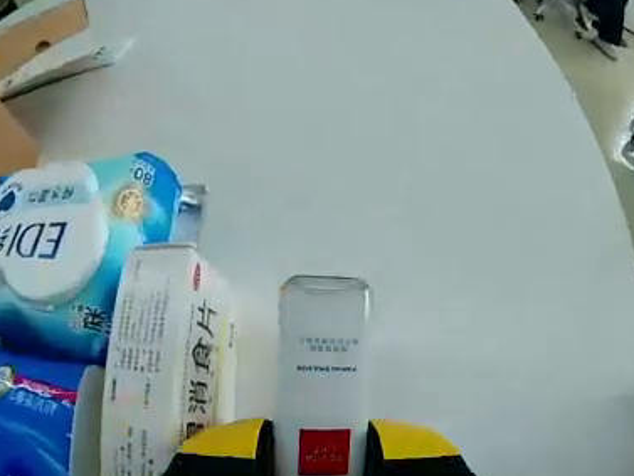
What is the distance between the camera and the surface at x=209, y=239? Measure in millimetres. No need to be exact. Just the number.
192
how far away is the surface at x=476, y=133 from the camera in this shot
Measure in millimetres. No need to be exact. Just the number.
220
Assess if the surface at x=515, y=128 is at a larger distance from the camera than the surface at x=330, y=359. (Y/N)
Y
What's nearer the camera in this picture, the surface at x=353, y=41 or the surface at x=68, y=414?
surface at x=68, y=414
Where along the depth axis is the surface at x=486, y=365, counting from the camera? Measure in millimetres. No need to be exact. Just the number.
151
